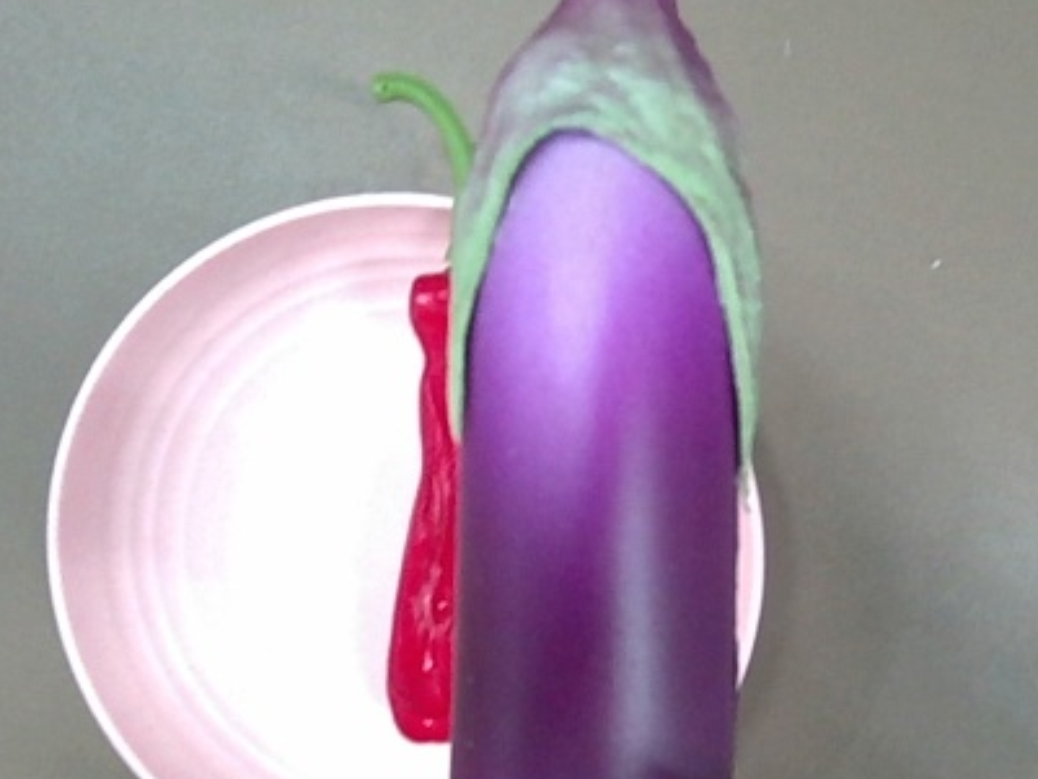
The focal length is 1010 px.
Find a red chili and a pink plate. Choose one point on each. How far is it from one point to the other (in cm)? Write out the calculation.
Red chili: pixel (423, 617), depth ≈ 28.4 cm
Pink plate: pixel (239, 451), depth ≈ 29.1 cm
Gap across the image ≈ 7.3 cm
Depth gap = 29.1 − 28.4 = 0.7 cm
Distance = √(gap across the image² + depth gap²) = √(7.3² + 0.7²) = 7.3 cm
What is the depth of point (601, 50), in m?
0.108
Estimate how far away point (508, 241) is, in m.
0.109
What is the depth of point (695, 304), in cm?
11.0
